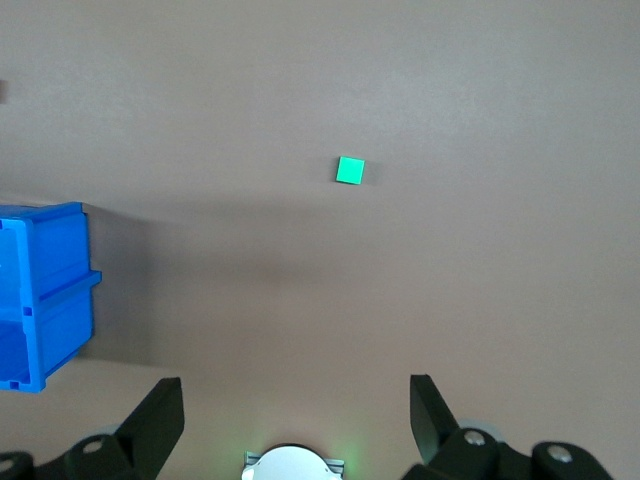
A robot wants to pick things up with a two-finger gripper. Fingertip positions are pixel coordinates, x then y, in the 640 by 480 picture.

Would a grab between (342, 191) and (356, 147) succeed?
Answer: Yes

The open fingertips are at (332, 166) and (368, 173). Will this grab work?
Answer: Yes

